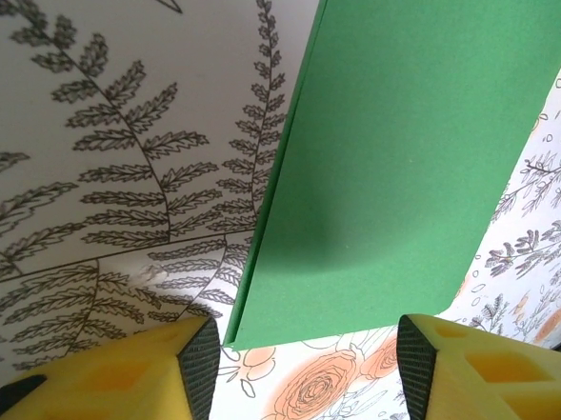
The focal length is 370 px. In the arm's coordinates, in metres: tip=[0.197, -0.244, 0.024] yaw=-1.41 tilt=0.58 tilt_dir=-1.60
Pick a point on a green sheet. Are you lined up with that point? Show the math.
Green sheet: pixel (435, 62)
Going straight down, the gripper lands at: (283, 301)
Gap right in the image: about 0.045 m
Gap up in the image: about 0.058 m
Image right, in the arm's axes = (cos(yaw), sin(yaw)) = (cos(-1.41), sin(-1.41)) = (0.160, -0.987)
Image up, in the arm's axes = (-sin(yaw), cos(yaw)) = (0.987, 0.160)
Move = gap right * image right + gap up * image up = 0.045 * (0.160, -0.987) + 0.058 * (0.987, 0.160) = (0.064, -0.035) m
Goal = tip + move = (0.197, -0.244) + (0.064, -0.035) = (0.261, -0.279) m
Distance to move = sqrt(0.064^2 + (-0.035)^2) = 0.073 m
Lined up (within 0.02 m)? 0.073 >= 0.02, so no
